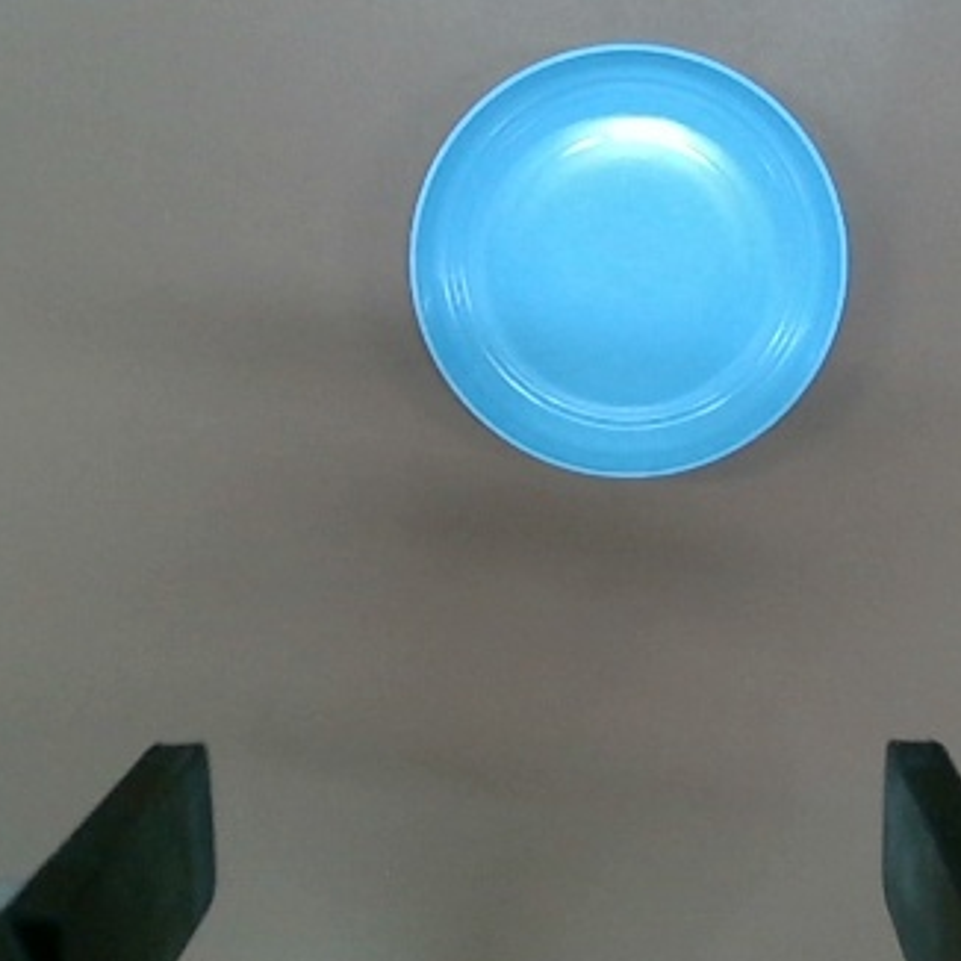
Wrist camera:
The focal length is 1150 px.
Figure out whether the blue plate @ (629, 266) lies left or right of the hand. Right.
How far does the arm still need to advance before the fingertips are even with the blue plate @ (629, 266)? ~37.7 centimetres.
